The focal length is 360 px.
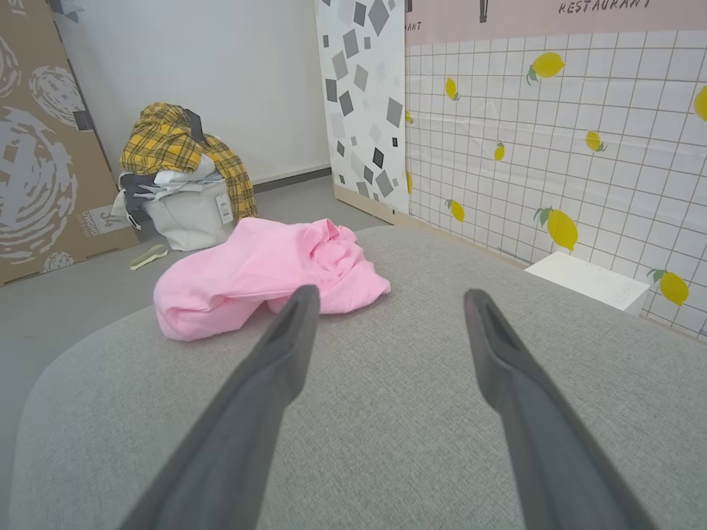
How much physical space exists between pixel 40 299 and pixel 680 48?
183.3cm

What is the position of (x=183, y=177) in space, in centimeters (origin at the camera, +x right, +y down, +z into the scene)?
(-56.4, -29.3, 124.4)

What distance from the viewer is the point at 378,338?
1.096ft

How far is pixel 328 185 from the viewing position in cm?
200.6

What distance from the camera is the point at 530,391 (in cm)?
7.3

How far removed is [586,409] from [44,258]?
5.837 ft

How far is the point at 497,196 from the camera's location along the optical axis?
38.52 inches

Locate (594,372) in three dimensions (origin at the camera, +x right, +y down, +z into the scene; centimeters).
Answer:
(19.1, 8.5, 27.3)

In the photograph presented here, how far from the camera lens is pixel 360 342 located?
332 mm

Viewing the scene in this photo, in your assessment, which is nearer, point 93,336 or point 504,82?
point 93,336

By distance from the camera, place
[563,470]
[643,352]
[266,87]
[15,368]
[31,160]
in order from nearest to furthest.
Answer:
[563,470] → [643,352] → [15,368] → [31,160] → [266,87]

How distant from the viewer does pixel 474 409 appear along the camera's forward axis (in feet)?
0.832

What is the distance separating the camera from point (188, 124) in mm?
1296

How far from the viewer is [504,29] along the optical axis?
0.800 m

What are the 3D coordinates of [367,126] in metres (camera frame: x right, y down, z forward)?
(0.055, -0.517, 1.357)

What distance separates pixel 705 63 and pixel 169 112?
143.4 centimetres

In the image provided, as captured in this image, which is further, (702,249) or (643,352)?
(702,249)

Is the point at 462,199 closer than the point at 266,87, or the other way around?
the point at 462,199

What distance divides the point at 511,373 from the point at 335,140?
5.253 ft

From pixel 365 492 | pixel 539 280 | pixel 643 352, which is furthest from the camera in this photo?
pixel 539 280

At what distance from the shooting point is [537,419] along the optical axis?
0.068 meters

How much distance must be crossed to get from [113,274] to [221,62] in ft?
3.407

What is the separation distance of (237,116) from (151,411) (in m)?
1.775
